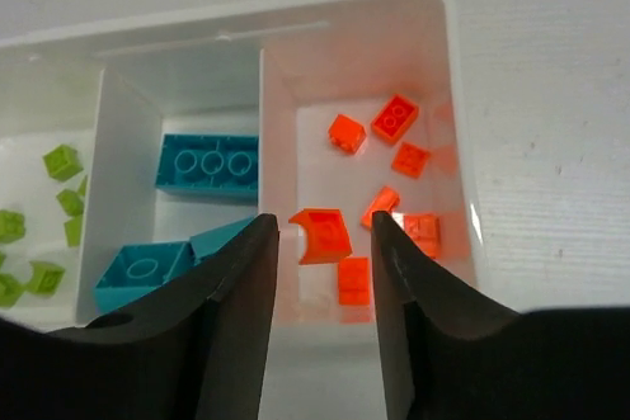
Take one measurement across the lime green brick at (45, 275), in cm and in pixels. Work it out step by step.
True size ≈ 1.9 cm
Opposite edges: (41, 294), (48, 262)
Size in pixels = √((48 - 41)² + (294 - 262)²) = 33 px
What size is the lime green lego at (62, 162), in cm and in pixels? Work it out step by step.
True size ≈ 2.0 cm
Opposite edges: (54, 149), (71, 176)
Size in pixels = √((71 - 54)² + (176 - 149)²) = 32 px
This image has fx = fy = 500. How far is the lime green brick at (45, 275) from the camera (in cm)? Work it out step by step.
Depth = focal length × true size / size in pixels = 500 × 1.9 / 33 = 28.8 cm
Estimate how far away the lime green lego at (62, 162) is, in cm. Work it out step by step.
Depth = focal length × true size / size in pixels = 500 × 2.0 / 32 = 31.2 cm
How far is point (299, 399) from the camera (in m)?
0.26
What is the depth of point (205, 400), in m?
0.07
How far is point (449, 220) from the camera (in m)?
0.23
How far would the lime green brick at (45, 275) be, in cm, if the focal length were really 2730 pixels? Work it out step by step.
Depth = focal length × true size / size in pixels = 2730 × 1.9 / 33 = 157.2 cm
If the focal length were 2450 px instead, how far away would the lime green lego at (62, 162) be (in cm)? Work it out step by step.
Depth = focal length × true size / size in pixels = 2450 × 2.0 / 32 = 153.1 cm
